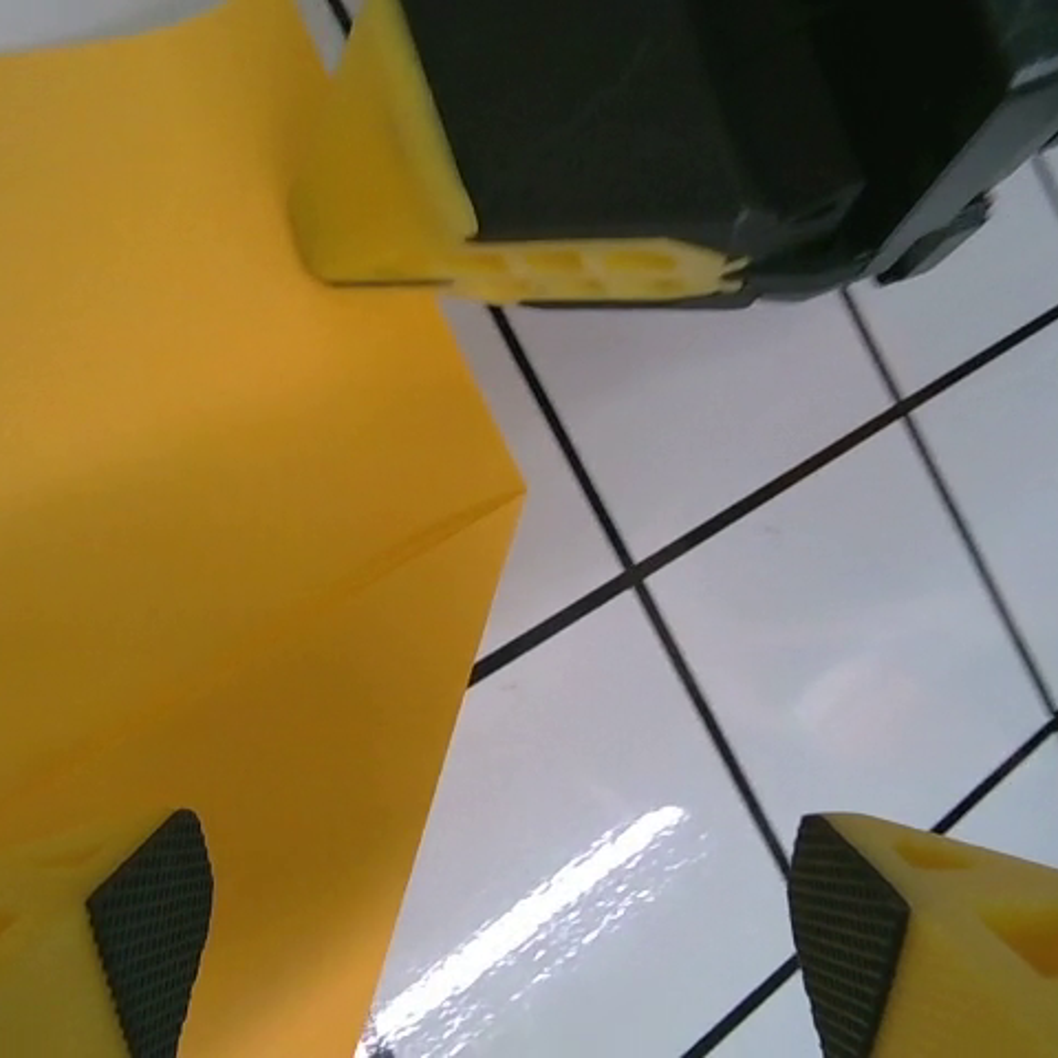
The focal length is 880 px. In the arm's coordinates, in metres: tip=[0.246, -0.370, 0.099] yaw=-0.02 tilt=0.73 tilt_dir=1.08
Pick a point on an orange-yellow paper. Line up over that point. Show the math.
Orange-yellow paper: at (150, 508)
Where the gripper would land: (330, 773)
Offset right in the image ≈ -0.037 m
Offset up in the image ≈ 0.044 m
Image right, in the arm's axes = (cos(yaw), sin(yaw)) = (cos(-0.02), sin(-0.02)) = (1.000, -0.020)
Image up, in the arm's axes = (-sin(yaw), cos(yaw)) = (0.020, 1.000)
Move = offset right × image right + offset up × image up = -0.037 × (1.000, -0.020) + 0.044 × (0.020, 1.000) = (-0.036, 0.045) m
Goal = tip + move = (0.246, -0.370) + (-0.036, 0.045) = (0.210, -0.325) m
Length of the move = √((-0.036)² + 0.045²) = 0.058 m
Already lined up (within 0.02 m)? 0.058 ≥ 0.02, so no
